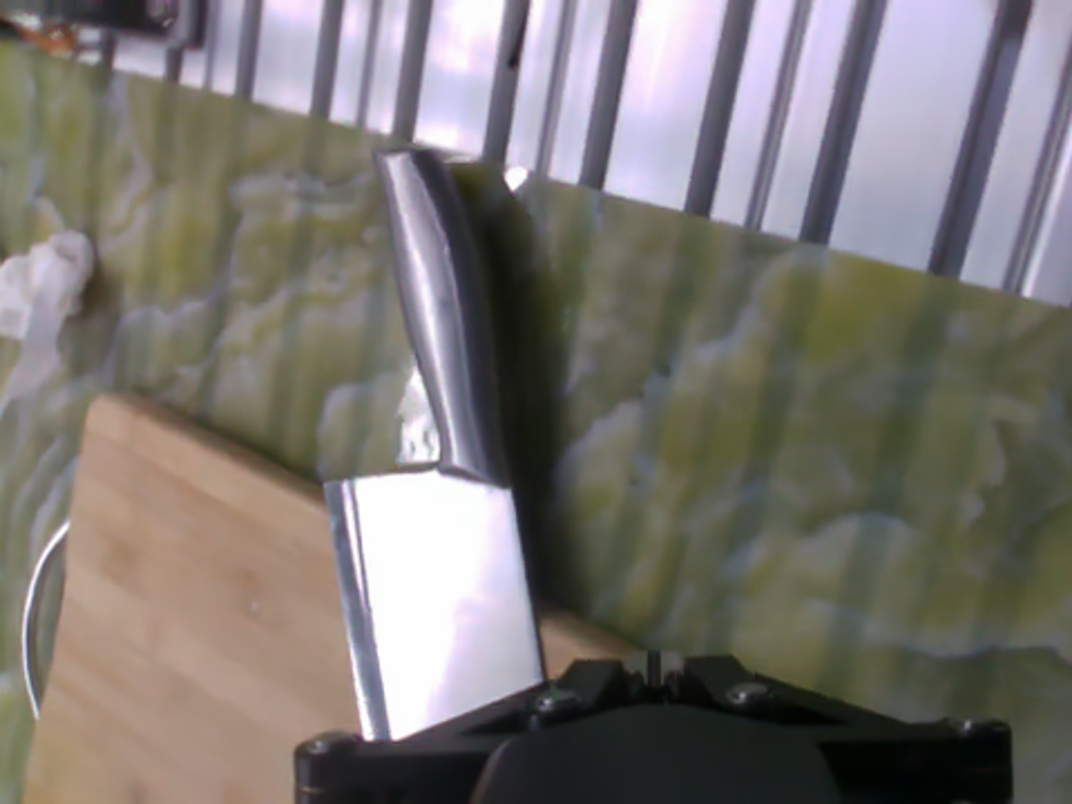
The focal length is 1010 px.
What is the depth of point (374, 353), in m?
0.379
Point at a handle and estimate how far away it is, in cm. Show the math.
Position in the image: (434, 244)
Endpoints: (414, 150), (480, 479)
Apparent size = √((480 - 414)² + (479 - 150)²) = 336 px
Actual size ≈ 11.1 cm
Distance = focal length × actual size / apparent size = 1010 × 11.1 / 336 = 33.4 cm
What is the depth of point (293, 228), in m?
0.390
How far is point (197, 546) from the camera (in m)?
0.402
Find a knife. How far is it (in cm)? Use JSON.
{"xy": [445, 646], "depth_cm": 35.4}
